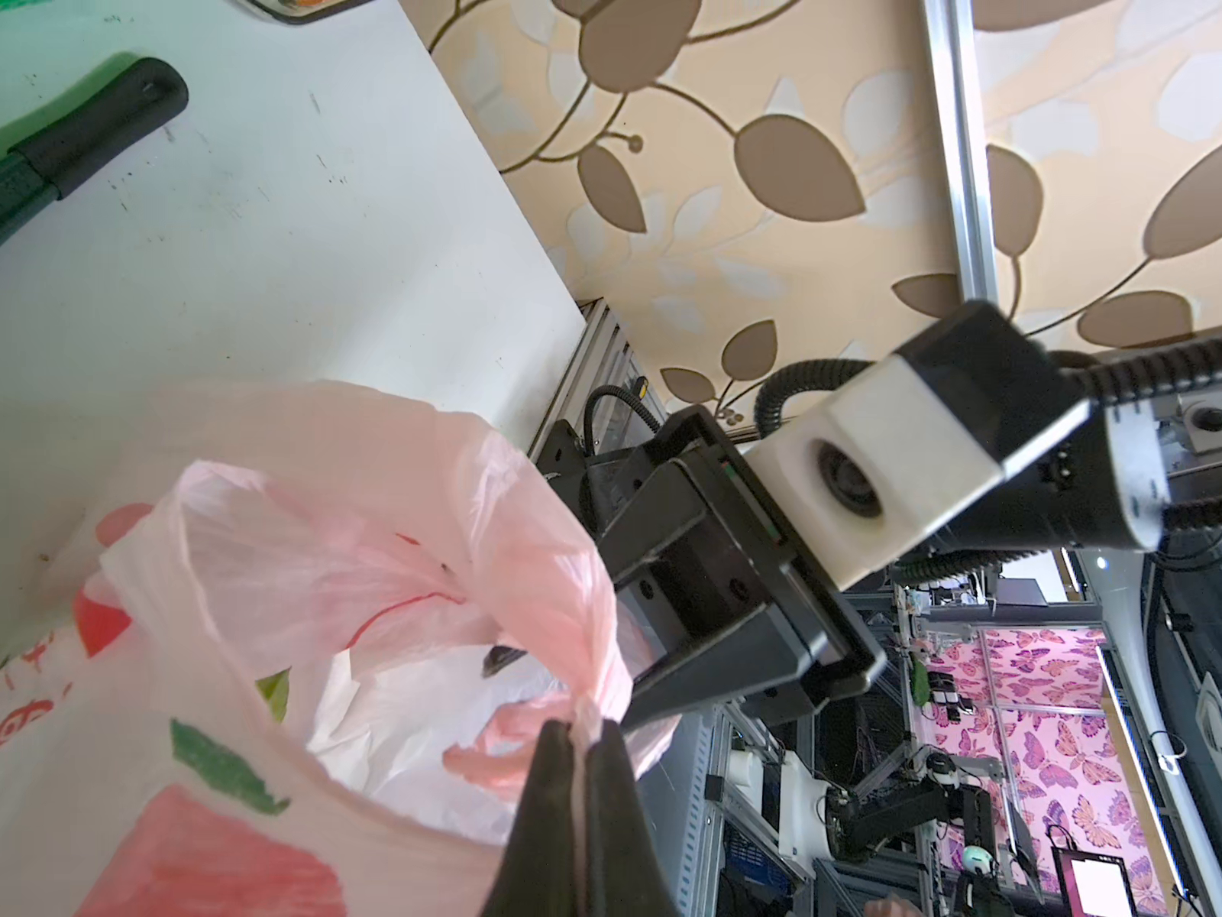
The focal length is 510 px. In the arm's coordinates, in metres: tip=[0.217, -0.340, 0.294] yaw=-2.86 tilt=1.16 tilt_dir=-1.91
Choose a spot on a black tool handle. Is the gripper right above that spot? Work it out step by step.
Black tool handle: pixel (143, 97)
Where the gripper would land: (116, 709)
Error right in the picture: about -0.071 m (measured parallel to the ground, though from here the point appears right of the landing spot)
Error up in the picture: about 0.294 m
Picture right, in the arm's axes = (cos(yaw), sin(yaw)) = (cos(-2.86), sin(-2.86)) = (-0.961, -0.278)
Picture up, in the arm's axes = (-sin(yaw), cos(yaw)) = (0.278, -0.961)
Move = error right * picture right + error up * picture up = -0.071 * (-0.961, -0.278) + 0.294 * (0.278, -0.961) = (0.150, -0.263) m
Target = tip + move = (0.217, -0.340) + (0.150, -0.263) = (0.367, -0.603) m
Distance to move = sqrt(0.150^2 + (-0.263)^2) = 0.303 m
Lined up (within 0.02 m)? 0.303 >= 0.02, so no
